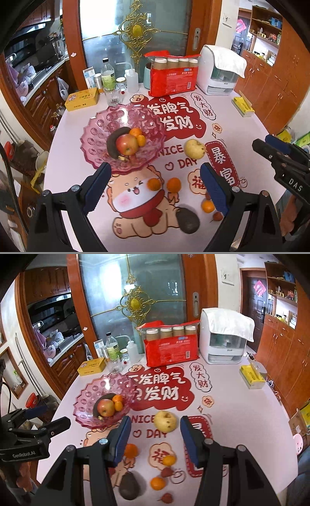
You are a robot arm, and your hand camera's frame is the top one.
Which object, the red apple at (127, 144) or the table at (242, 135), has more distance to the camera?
The table.

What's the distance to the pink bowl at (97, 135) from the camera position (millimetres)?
Approx. 390 mm.

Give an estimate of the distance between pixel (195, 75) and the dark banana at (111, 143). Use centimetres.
Approx. 55 cm.

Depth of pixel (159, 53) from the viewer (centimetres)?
Approx. 46 cm.

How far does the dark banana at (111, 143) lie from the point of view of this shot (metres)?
Approx. 0.37 m.

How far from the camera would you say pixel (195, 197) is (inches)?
Approx. 12 in.

